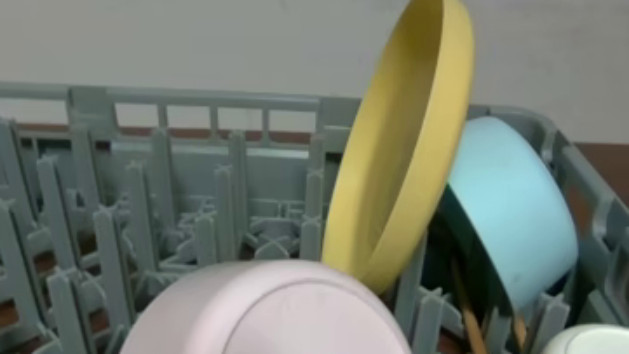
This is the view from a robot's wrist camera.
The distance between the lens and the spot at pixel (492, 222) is 27.1 cm.
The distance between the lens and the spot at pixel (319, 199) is 38.7 cm.
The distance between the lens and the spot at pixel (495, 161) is 28.5 cm.
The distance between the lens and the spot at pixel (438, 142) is 23.3 cm.
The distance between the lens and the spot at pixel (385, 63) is 38.4 cm.
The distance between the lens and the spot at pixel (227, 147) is 43.6 cm.
